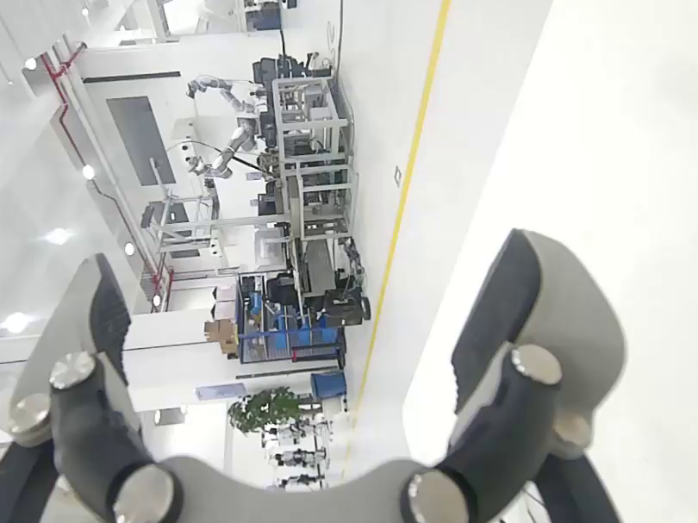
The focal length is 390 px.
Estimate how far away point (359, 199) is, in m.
4.055
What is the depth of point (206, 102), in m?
6.203
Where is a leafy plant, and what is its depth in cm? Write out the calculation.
Pixel: (275, 405)
Endpoints: (229, 421), (297, 398)
Size in the image = sqrt((297 - 229)^2 + (421 - 398)^2) = 72 px
Physical size ≈ 114.3 cm
Distance from the camera = focal length * physical size / size in the image = 390 * 114.3 / 72 = 619.1 cm
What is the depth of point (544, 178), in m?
0.317
